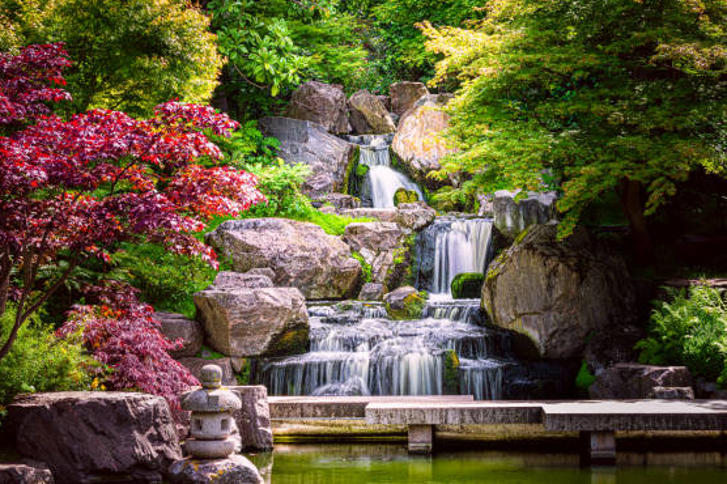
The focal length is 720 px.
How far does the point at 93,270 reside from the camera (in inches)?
493

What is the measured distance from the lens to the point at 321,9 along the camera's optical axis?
51.5 ft

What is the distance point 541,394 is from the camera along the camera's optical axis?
11.7m

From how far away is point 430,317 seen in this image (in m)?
13.5

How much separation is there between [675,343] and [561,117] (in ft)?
13.7

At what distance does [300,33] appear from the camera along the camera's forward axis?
74.6ft

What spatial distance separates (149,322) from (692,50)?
803cm

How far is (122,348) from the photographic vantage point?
8.51 meters

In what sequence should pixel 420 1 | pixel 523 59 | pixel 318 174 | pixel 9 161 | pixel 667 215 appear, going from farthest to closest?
pixel 420 1
pixel 318 174
pixel 667 215
pixel 523 59
pixel 9 161

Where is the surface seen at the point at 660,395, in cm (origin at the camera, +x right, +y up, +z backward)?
(397, -205, -965)

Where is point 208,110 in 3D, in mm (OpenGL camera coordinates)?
(-1619, 1373, -7464)

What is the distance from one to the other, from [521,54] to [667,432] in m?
5.92

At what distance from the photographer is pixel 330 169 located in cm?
2045

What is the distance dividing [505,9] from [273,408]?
24.6 feet

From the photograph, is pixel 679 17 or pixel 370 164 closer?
pixel 679 17

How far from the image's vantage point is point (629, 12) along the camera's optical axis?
1112 centimetres

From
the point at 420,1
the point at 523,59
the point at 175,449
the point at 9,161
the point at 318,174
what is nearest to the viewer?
the point at 9,161

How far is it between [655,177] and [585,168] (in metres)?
2.34

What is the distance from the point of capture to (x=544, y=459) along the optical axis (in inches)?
320

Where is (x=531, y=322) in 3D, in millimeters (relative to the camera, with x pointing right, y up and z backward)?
(2841, -1360, -12181)

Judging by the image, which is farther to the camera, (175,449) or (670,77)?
(670,77)

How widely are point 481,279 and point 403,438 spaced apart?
249 inches
